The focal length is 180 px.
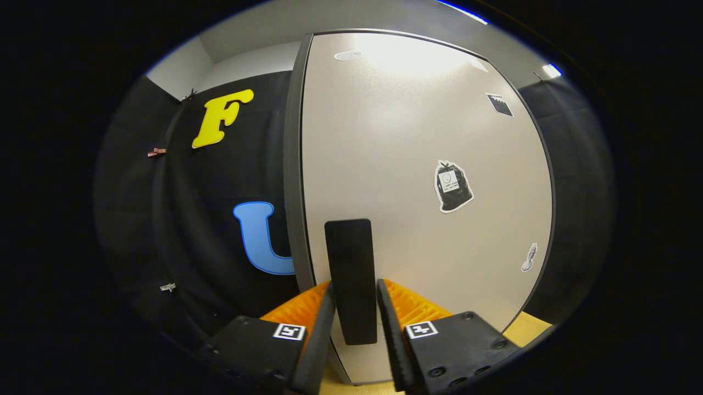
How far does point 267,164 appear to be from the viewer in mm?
517

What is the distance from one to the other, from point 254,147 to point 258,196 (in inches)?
7.66

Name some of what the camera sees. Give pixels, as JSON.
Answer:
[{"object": "door", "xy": [396, 143]}, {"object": "bin-bag sticker", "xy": [453, 186]}]

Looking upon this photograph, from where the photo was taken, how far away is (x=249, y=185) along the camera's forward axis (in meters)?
0.503

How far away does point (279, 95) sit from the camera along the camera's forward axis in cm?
52.6

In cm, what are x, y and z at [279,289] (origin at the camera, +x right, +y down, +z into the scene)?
(-25.5, 32.5, 49.7)

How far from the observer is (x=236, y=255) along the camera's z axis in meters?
0.474

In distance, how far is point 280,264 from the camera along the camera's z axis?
1.626ft

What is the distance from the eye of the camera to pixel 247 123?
50.4 cm

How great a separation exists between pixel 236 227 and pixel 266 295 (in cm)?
28.4

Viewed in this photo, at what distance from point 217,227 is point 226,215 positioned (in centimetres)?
6.0

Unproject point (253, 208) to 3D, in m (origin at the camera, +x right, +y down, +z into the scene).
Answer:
(-0.319, 0.014, 0.493)

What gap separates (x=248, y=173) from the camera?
504 mm

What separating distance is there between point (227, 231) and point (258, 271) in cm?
18.2

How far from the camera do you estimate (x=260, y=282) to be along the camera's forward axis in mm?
485
